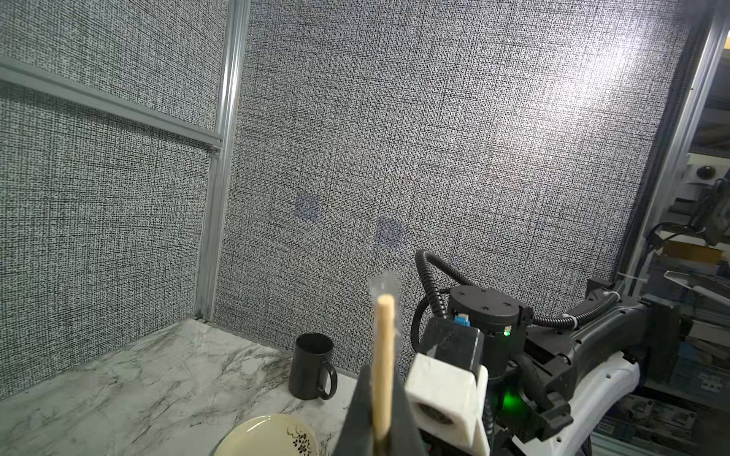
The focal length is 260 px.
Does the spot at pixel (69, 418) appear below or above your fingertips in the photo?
below
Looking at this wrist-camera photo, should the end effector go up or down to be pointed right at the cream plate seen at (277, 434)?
down
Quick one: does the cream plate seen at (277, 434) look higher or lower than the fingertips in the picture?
lower
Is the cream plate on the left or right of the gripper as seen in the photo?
left
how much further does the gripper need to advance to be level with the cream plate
approx. 168 mm
